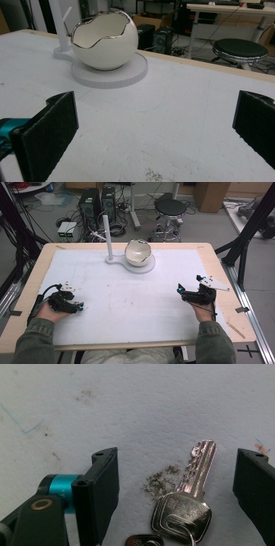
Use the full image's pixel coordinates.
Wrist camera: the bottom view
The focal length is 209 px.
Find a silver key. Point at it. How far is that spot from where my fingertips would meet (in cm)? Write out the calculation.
Where the fingertips would meet: pixel (174, 466), depth ≈ 11.4 cm
Silver key: pixel (184, 510), depth ≈ 10.2 cm
Forward = object depth - fingertip depth = 10.2 - 11.4 = -1.2 cm
Right of the fingertips ≈ 0.4 cm
Down from the fingertips ≈ 2.1 cm
Distance = sqrt(forward^2 + right^2 + down^2) = sqrt((-1.2)^2 + 0.4^2 + 2.1^2) = 2.5 cm
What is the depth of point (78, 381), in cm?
13.2
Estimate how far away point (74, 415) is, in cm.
12.5
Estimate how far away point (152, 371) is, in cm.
13.1
